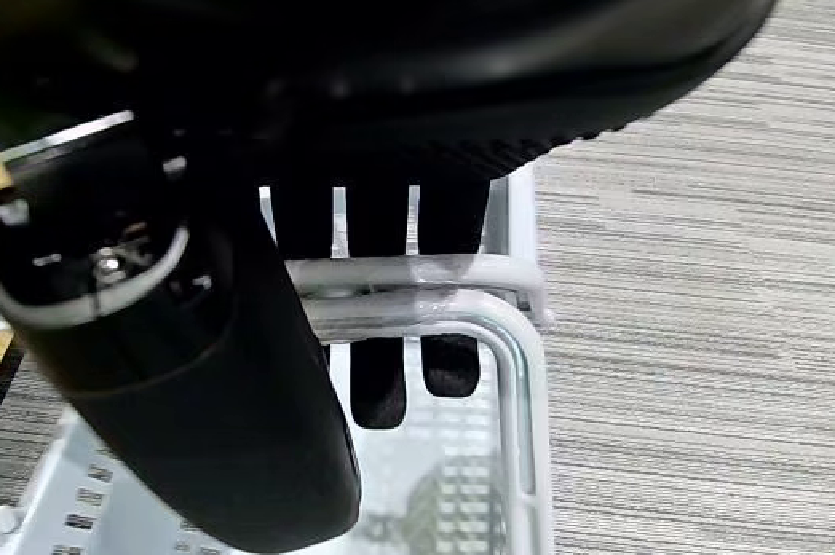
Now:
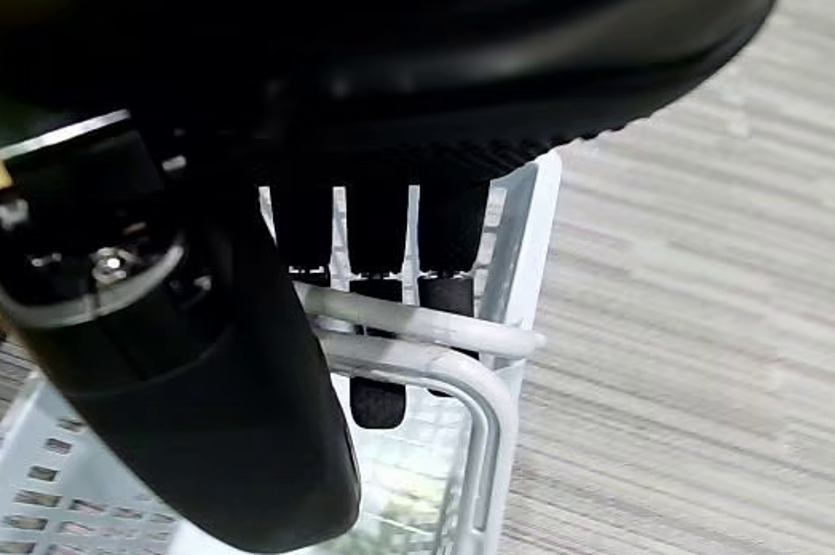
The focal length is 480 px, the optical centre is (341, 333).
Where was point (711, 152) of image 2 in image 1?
hidden
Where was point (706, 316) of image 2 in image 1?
[685, 253]
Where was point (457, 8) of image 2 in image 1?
on the gripper
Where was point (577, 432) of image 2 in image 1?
[591, 390]
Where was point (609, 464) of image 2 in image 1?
[629, 415]
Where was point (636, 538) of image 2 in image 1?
[671, 481]
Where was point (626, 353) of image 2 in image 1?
[619, 303]
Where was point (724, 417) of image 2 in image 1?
[725, 346]
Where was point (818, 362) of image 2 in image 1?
[800, 276]
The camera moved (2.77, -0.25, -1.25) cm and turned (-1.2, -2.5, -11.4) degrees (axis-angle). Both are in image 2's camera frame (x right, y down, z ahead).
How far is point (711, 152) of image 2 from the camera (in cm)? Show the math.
In image 1: hidden, so can't triangulate
Depth ≈ 98.2 cm
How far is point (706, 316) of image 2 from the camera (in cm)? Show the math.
In image 1: (685, 253)
Lens distortion: small
With the camera's turn undone = (685, 253) rotated by (1.2, 2.5, 11.4) degrees = (729, 314)
Parallax in x = 729 - 706 = 23 px
Pixels from centre = 729 - 341 = 388 px
Depth = (focal length * move right - pixels from centre * move ahead) / parallax = (480 * 2.77 - 388 * (-1.25)) / 23 = (1329.6 - (-485)) / 23 = 1814.6 / 23 = 78.9 cm
